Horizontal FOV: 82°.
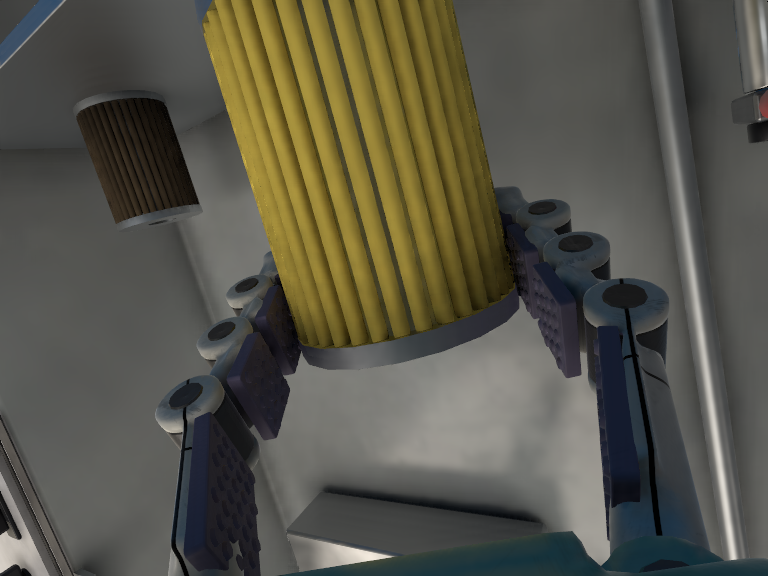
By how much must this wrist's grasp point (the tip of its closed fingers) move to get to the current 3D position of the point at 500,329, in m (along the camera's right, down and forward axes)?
(0.097, 0.043, 0.235)

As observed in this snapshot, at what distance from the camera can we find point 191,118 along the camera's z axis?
45.9cm

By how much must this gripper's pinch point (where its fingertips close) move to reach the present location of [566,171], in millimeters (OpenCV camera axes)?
(129, -78, 175)

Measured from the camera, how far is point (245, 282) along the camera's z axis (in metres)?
0.142

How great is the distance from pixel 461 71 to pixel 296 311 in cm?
7.8

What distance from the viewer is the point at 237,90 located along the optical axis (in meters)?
0.111

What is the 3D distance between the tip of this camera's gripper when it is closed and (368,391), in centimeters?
35.1

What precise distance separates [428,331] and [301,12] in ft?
0.257

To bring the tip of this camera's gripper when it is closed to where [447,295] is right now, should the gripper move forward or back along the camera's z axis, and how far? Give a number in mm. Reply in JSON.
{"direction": "back", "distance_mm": 41}

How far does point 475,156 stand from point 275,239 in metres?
0.058

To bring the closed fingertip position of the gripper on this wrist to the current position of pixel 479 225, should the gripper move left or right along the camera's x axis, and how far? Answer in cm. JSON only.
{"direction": "right", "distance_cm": 2.0}

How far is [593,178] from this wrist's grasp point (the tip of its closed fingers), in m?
0.233

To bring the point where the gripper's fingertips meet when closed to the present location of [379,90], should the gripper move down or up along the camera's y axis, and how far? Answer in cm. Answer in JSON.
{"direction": "up", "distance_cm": 3.7}

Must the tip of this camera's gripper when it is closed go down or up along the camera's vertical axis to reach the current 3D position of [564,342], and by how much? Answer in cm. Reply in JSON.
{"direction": "down", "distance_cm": 1.9}

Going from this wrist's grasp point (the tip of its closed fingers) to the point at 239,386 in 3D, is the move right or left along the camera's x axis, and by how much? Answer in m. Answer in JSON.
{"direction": "left", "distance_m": 0.038}

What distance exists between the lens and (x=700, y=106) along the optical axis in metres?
0.277

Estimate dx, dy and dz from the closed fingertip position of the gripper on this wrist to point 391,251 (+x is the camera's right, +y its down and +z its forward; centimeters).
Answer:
(-0.2, -0.1, -4.1)

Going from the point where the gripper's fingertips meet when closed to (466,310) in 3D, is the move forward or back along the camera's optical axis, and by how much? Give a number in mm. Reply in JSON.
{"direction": "back", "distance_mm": 39}

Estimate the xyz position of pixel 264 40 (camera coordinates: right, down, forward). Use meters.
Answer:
(-0.027, -0.055, 0.099)

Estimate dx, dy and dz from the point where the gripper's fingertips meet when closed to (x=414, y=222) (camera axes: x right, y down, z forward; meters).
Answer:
(0.003, -0.008, -0.045)
